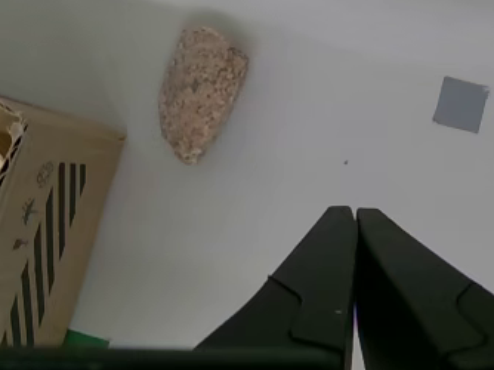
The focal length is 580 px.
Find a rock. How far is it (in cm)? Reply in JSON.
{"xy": [206, 73], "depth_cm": 29.7}
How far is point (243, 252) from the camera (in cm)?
30.8
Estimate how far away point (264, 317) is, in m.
0.064
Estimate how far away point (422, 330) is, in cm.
6.3
